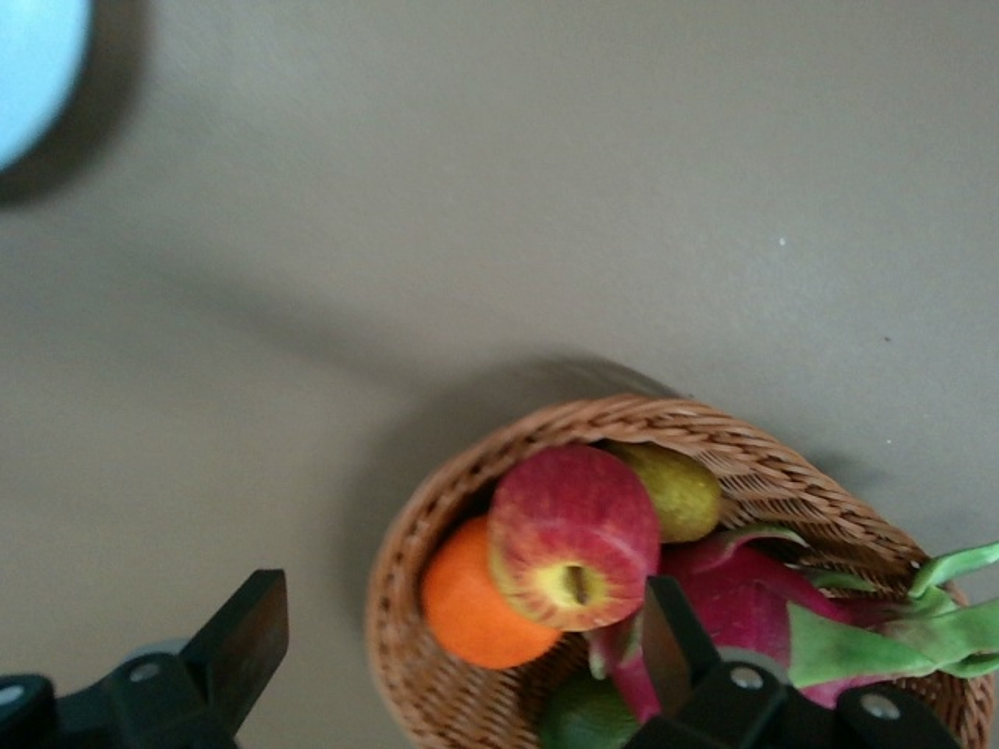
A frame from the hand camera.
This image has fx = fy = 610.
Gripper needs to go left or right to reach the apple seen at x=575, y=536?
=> right
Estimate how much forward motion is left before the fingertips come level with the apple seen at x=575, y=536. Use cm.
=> 5.9
